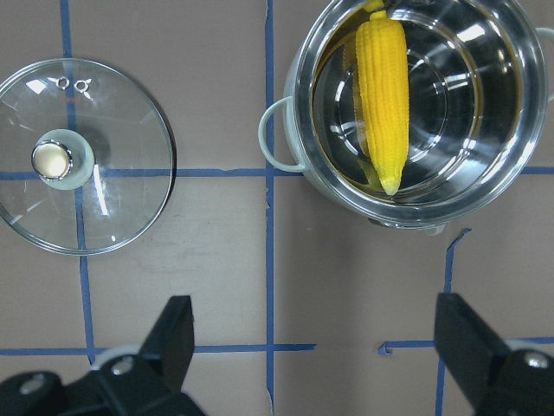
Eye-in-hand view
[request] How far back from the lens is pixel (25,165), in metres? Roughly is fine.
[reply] 0.48 metres
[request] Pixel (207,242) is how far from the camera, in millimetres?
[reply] 506 millimetres
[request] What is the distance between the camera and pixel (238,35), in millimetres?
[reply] 470 millimetres
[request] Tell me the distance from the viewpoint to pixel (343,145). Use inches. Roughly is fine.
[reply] 18 inches
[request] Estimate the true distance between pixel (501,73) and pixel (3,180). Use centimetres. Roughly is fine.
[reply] 56 centimetres
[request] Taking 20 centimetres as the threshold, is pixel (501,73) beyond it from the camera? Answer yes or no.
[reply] Yes
